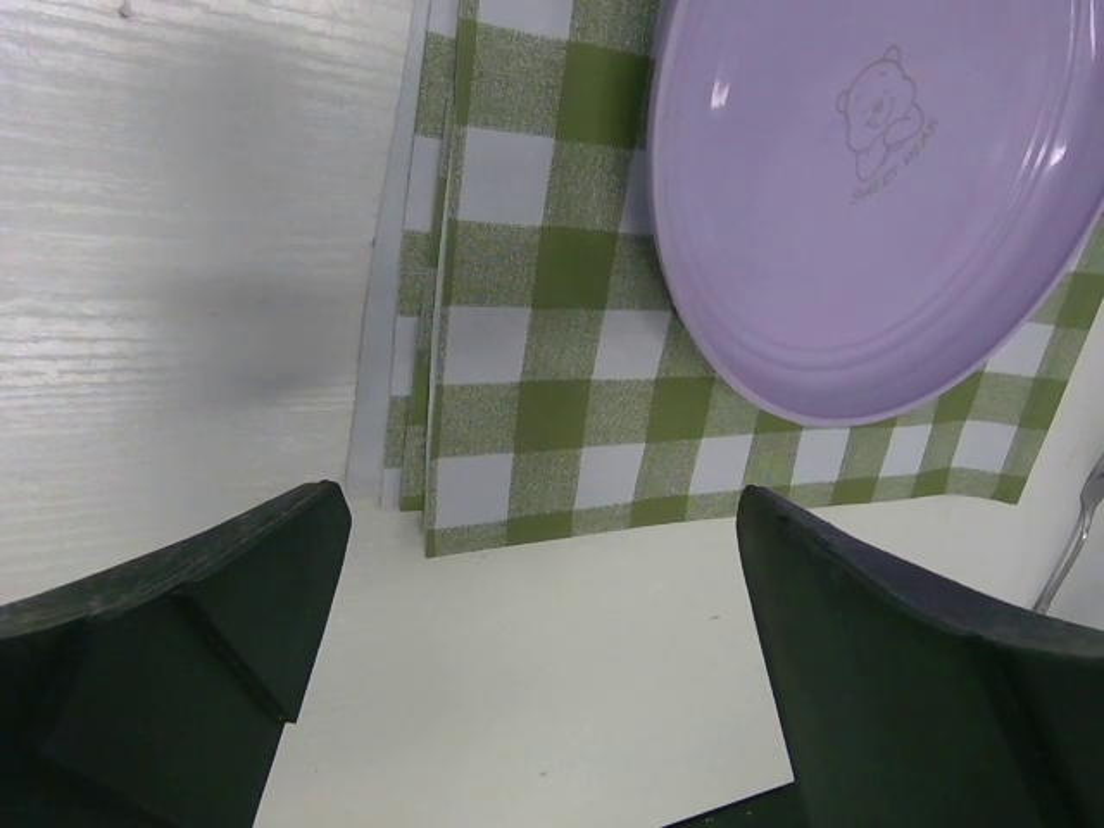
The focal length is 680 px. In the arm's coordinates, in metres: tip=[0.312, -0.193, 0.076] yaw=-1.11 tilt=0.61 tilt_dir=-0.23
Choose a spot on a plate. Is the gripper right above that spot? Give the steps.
Plate: pixel (875, 171)
Where the gripper would land: (459, 390)
Offset right in the picture ≈ 0.147 m
Offset up in the picture ≈ 0.059 m
Picture right, in the arm's axes = (cos(yaw), sin(yaw)) = (cos(-1.11), sin(-1.11)) = (0.445, -0.896)
Picture up, in the arm's axes = (-sin(yaw), cos(yaw)) = (0.896, 0.445)
Move = offset right × picture right + offset up × picture up = 0.147 × (0.445, -0.896) + 0.059 × (0.896, 0.445) = (0.118, -0.105) m
Target = tip + move = (0.312, -0.193) + (0.118, -0.105) = (0.430, -0.298) m
Length of the move = √(0.118² + (-0.105)²) = 0.158 m
Lined up (within 0.02 m)? 0.158 ≥ 0.02, so no
